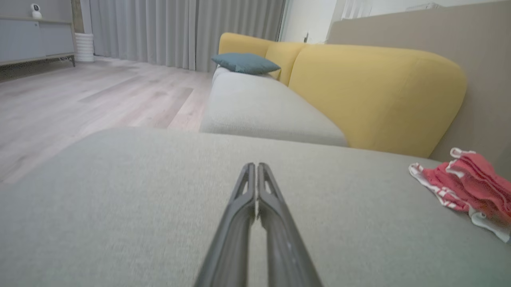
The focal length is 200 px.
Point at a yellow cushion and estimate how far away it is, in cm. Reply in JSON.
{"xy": [387, 91], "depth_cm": 65.2}
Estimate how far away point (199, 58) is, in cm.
342.9
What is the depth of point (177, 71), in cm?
309.5
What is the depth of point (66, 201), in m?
0.235
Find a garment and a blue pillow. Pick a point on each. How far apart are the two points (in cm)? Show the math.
Garment: at (471, 190), depth ≈ 33.4 cm
Blue pillow: at (250, 64), depth ≈ 164.2 cm
Gap across the image ≈ 92.1 cm
Depth gap = 164.2 - 33.4 = 130.8 cm
Straight-line distance = √(gap across the image² + depth gap²) = √(92.1² + 130.8²) = 160.0 cm
